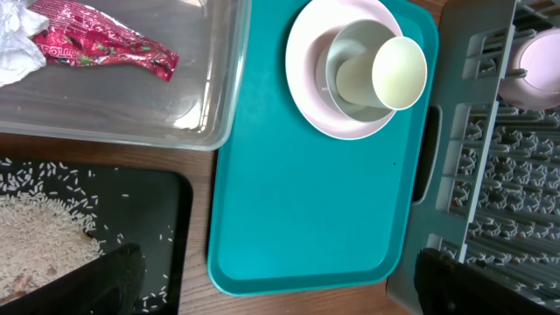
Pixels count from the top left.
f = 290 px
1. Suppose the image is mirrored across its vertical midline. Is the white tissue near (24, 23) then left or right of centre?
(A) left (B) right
B
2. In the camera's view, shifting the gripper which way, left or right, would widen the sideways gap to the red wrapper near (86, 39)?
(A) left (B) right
B
